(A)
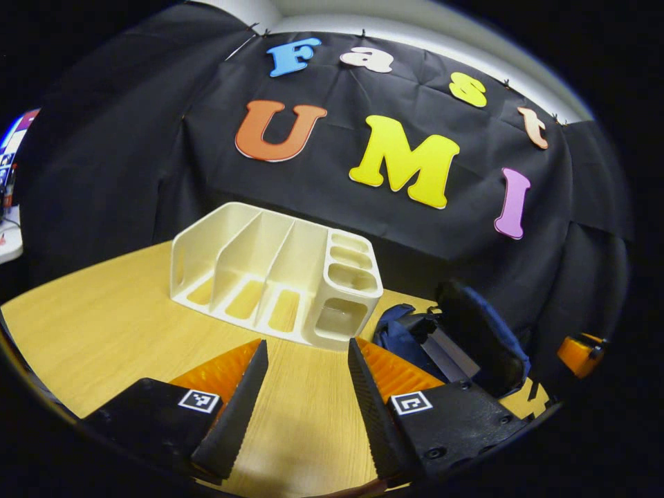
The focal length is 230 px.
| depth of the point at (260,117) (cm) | 63.5 |
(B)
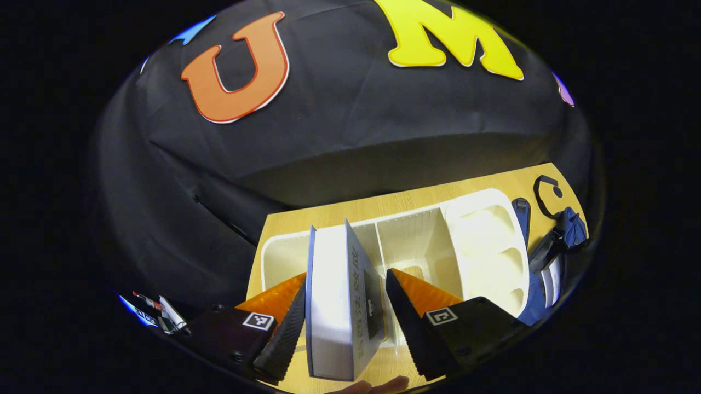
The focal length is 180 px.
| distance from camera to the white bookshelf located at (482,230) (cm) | 16.4 |
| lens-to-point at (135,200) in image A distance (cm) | 54.6 |
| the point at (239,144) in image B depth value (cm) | 33.1 |
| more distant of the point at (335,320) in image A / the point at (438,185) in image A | point at (438,185) in image A |
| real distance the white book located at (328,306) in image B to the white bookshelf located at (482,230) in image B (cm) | 19.4 |
